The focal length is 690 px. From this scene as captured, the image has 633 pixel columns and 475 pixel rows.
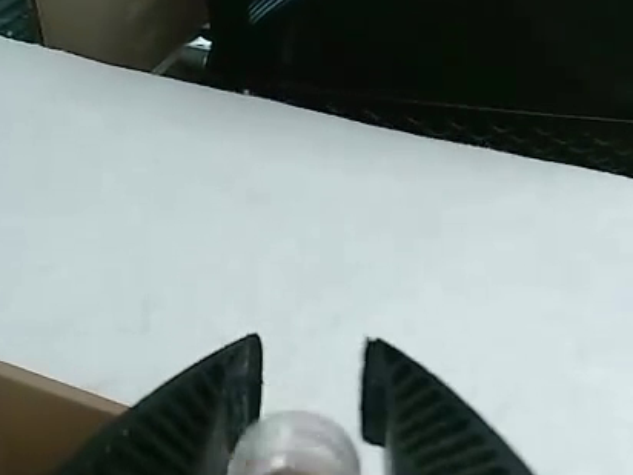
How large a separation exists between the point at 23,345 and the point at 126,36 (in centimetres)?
106.9

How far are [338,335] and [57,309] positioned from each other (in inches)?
4.53

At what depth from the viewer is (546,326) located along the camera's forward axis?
30.3 centimetres

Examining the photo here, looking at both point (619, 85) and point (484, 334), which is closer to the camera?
point (484, 334)

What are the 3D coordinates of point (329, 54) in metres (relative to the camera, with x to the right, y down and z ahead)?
(0.011, -0.150, 0.585)

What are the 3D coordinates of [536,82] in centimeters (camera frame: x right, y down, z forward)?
(17.3, -12.1, 55.6)

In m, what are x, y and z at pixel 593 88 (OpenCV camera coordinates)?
(0.215, -0.115, 0.551)

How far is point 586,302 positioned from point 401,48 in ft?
1.02

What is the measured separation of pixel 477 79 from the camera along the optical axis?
565 mm

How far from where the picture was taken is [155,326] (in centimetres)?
27.7

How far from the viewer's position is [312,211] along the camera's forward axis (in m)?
0.35

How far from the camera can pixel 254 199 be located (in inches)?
14.02

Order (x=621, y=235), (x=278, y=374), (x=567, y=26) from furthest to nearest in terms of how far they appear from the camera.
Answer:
(x=567, y=26), (x=621, y=235), (x=278, y=374)

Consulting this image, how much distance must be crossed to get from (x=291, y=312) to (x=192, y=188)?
10.2cm

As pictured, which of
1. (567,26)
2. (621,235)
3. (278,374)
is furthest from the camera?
(567,26)

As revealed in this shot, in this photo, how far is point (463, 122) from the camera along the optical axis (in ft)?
1.91

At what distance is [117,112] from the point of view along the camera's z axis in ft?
1.35

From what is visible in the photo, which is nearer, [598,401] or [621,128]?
[598,401]

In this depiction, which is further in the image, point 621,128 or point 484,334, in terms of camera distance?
point 621,128

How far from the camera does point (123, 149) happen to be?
0.38 meters

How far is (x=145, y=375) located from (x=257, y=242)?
3.71 inches

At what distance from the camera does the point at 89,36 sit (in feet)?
3.75

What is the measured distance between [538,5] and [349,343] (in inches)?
13.82
